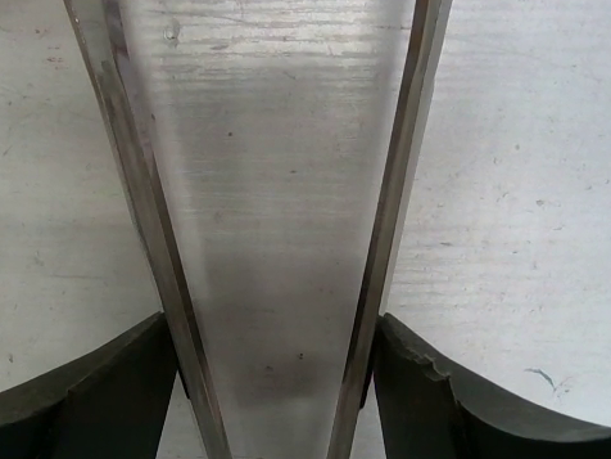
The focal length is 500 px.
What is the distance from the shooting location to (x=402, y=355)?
11.0 centimetres

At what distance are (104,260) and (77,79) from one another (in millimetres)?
49

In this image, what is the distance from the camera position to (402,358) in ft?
0.36

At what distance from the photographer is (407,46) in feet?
0.44

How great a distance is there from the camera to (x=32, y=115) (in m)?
0.13

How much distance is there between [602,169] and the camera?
0.15 metres

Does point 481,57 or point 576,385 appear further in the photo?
point 576,385

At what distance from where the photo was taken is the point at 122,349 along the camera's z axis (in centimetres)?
10.8

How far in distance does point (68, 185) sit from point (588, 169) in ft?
0.48

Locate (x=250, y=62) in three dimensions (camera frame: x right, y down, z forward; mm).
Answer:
(-14, -43, 134)

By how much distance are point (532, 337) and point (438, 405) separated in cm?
9.1

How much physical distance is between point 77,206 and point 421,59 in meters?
0.10

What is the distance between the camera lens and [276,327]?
0.15 meters

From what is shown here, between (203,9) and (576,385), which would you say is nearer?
(203,9)

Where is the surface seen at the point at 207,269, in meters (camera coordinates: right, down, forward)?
(-0.029, 0.012, 0.146)

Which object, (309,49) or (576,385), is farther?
(576,385)

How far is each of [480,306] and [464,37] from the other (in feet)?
0.25

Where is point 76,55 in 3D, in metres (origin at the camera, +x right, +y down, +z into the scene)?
(-0.059, -0.044, 0.130)

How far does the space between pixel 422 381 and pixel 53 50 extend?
119 millimetres

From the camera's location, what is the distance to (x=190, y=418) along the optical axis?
0.516 ft

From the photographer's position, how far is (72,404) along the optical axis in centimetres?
7.9
